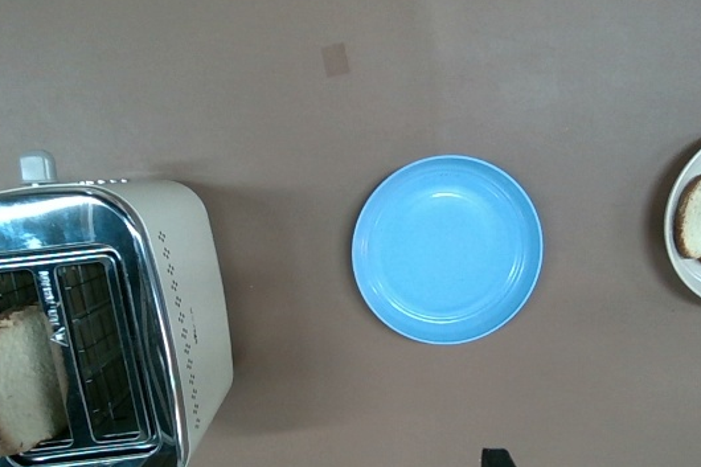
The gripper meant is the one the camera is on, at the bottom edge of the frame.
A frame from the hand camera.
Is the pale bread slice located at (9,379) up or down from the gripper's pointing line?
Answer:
down
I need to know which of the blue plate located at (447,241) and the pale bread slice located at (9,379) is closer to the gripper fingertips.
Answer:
pale bread slice
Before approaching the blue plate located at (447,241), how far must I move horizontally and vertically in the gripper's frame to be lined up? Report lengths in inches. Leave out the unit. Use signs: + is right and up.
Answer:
3.8, 2.2
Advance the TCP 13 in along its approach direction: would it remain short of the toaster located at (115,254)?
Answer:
No
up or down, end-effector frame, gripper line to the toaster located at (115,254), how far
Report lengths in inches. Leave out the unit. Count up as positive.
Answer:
2.1
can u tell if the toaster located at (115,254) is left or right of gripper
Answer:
left
